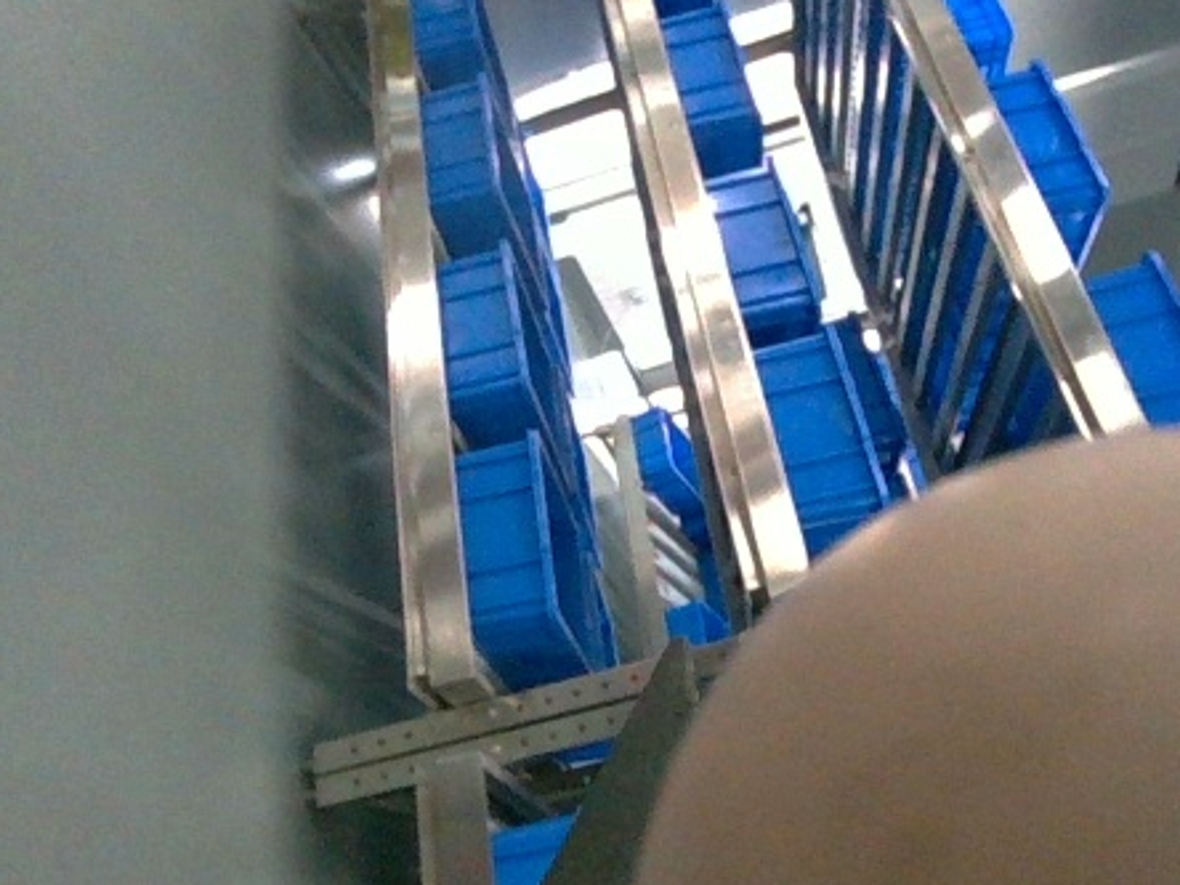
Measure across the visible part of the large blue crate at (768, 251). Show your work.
Real span ≈ 13.6 cm
Edge pixels: (730, 263), (806, 241)
Apparent span = √((806 - 730)² + (263 - 241)²) = 79 px
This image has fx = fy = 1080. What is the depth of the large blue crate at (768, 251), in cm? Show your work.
Depth = focal length × real span / apparent span = 1080 × 13.6 / 79 = 185.9 cm
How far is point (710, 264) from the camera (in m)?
1.81
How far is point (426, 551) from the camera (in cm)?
171.0
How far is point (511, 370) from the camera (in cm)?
187.6
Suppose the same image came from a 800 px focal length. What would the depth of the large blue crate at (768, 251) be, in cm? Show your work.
Depth = focal length × real span / apparent span = 800 × 13.6 / 79 = 137.7 cm
